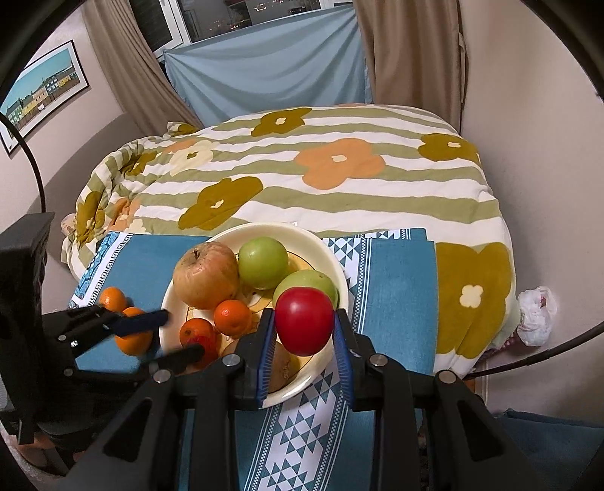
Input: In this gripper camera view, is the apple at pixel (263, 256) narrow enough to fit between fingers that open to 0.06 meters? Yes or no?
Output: yes
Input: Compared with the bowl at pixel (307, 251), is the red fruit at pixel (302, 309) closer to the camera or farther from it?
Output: closer
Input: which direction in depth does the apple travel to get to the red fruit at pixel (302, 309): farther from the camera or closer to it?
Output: closer
